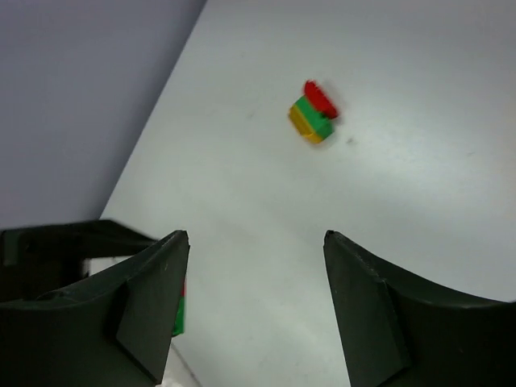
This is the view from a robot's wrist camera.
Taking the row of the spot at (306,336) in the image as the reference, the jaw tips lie above it.
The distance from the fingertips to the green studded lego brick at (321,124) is 0.323 meters.
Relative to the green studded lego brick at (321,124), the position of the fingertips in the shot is lower.
